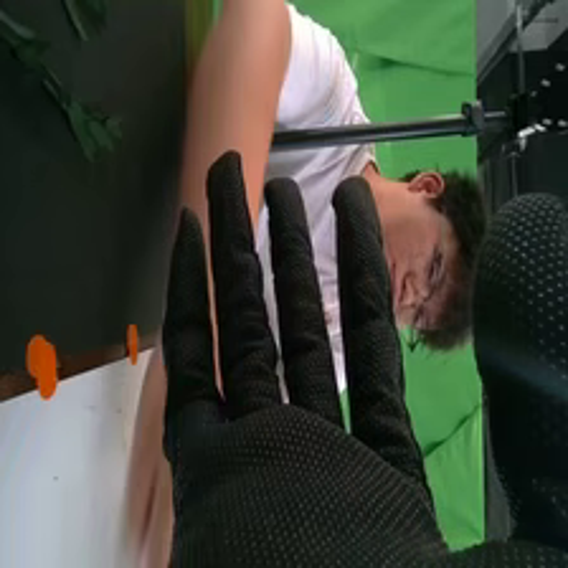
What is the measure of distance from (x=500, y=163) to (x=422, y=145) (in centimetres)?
232.0

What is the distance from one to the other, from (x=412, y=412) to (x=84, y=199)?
4.872ft

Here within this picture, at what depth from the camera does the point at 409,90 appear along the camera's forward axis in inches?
60.57

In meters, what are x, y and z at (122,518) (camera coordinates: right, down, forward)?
(-0.128, 0.104, 0.222)

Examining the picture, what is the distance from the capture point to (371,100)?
59.88 inches

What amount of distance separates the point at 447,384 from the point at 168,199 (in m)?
1.487

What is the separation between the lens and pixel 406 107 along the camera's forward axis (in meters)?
1.536

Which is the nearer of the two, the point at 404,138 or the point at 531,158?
the point at 404,138

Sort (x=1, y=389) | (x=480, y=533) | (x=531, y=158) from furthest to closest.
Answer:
(x=531, y=158), (x=480, y=533), (x=1, y=389)

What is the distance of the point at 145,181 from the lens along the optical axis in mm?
264

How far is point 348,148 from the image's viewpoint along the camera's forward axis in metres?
0.564

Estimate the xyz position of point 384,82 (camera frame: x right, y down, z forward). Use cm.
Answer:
(52.1, -60.1, 152.7)

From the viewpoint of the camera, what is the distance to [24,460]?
0.146m

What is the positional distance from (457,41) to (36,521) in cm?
198.1

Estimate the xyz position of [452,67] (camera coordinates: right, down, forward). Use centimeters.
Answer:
(91.5, -66.7, 156.7)

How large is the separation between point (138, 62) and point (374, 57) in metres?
1.521

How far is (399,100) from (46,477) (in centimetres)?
167.7

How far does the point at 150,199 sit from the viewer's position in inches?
10.74

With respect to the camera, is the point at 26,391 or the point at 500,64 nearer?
the point at 26,391

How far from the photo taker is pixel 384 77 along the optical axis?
1529 millimetres

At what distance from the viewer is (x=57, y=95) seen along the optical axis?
16.6 centimetres

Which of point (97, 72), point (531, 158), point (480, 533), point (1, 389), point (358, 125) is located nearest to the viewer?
point (1, 389)

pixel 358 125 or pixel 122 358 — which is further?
pixel 358 125
